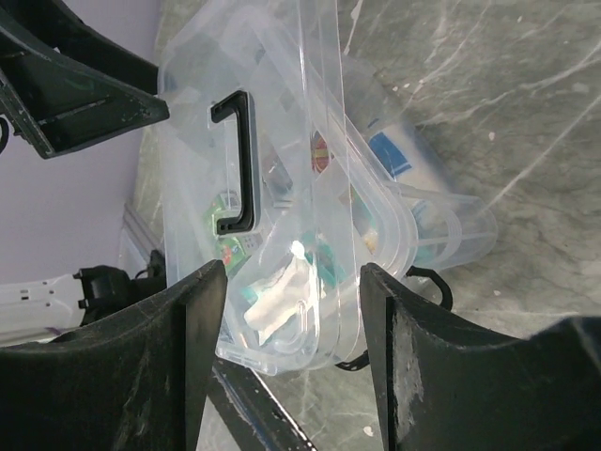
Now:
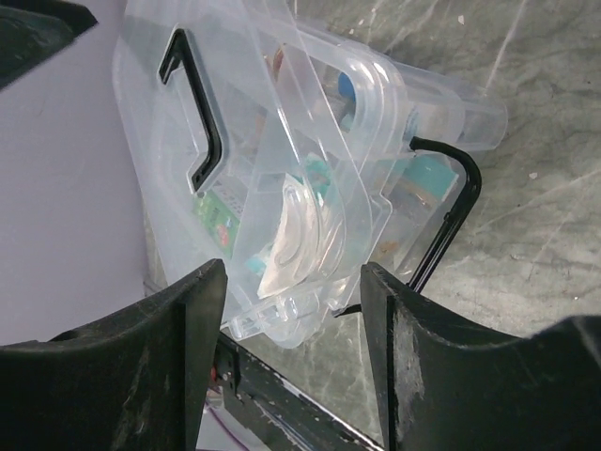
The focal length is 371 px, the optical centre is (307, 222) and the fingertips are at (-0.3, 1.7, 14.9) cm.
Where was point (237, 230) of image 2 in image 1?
[242, 263]
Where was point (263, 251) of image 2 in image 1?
[257, 283]
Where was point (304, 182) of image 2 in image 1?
[313, 263]
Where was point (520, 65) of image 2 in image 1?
[522, 202]
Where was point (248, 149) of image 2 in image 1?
[274, 210]
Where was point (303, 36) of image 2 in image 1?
[351, 156]
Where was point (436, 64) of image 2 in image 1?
[456, 161]
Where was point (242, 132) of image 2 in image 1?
[274, 198]
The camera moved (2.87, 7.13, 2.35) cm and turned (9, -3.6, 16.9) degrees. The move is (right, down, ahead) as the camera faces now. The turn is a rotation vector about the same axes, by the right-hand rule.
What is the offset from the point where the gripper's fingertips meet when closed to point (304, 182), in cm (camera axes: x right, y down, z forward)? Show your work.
Same point in image 1: (313, 263)
Lens distortion: small
With the camera's turn undone = (313, 263) rotated by (-9, 3.6, -16.9) degrees = (357, 316)
Disparity in y = 316 - 182 = 134 px
Pixels from centre = 316 - 222 = 94 px
Depth = (focal length · move down - pixels from centre · move ahead) / disparity = (371 · 7.13 - 94 · 2.35) / 134 = (2645.23 - 220.9) / 134 = 2424.33 / 134 = 18.1 cm
Right of the camera = (x - centre x) · depth / focal length = (304 - 307) · 18.1 / 371 = -0.1 cm
Down from the camera = (y - centre y) · depth / focal length = (182 - 222) · 18.1 / 371 = -2.0 cm
Offset = (right, down, depth) - fingertips = (-0.1, -2.0, 18.1) - (-0.3, 1.7, 14.9) = (0.2, -3.7, 3.2) cm
If I closed now, would that point be between the fingertips? no
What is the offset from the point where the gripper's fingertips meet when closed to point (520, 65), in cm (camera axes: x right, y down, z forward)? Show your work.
Same point in image 1: (522, 202)
Lens distortion: small
With the camera's turn undone = (522, 202) rotated by (-9, 3.6, -16.9) degrees = (545, 193)
Disparity in y = 193 - 65 = 128 px
Pixels from centre = 193 - 222 = -29 px
Depth = (focal length · move down - pixels from centre · move ahead) / disparity = (371 · 7.13 - (-29) · 2.35) / 128 = (2645.23 - (-68.15)) / 128 = 2713.38 / 128 = 21.2 cm
Right of the camera ≈ 12.4 cm
Down from the camera ≈ -9.1 cm
Offset = (right, down, depth) - fingertips = (12.4, -9.1, 21.2) - (-0.3, 1.7, 14.9) = (12.7, -10.8, 6.3) cm
If I closed now, would that point be between the fingertips? no
